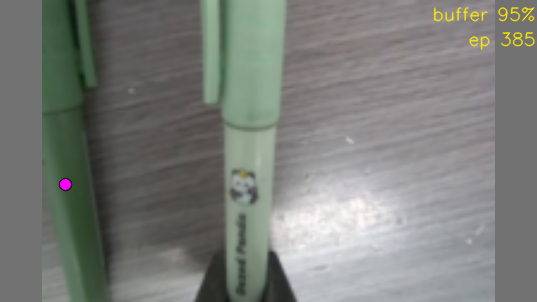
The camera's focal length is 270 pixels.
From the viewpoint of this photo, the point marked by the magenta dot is 3in away.
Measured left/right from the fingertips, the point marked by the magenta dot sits 2in left.
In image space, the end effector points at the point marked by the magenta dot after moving up.
